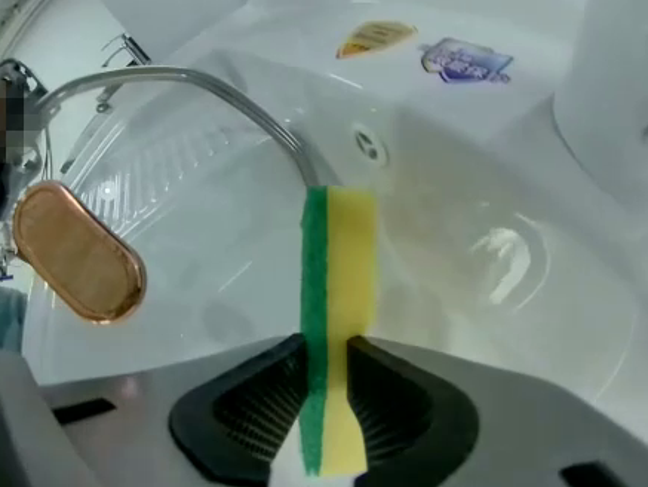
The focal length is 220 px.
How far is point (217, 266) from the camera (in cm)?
19.0
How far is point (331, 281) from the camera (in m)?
0.104
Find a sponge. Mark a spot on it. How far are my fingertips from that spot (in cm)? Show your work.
Where the fingertips would meet: pixel (310, 331), depth ≈ 10.7 cm
Sponge: pixel (335, 297), depth ≈ 10.3 cm
Ahead = object depth − fingertip depth = 10.3 − 10.7 = -0.4 cm
Right of the fingertips ≈ 1.3 cm
Down from the fingertips ≈ -1.9 cm
Straight-line distance = √(ahead² + right² + down²) = √((-0.4)² + 1.3² + (-1.9)²) = 2.3 cm
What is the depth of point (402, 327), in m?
0.172
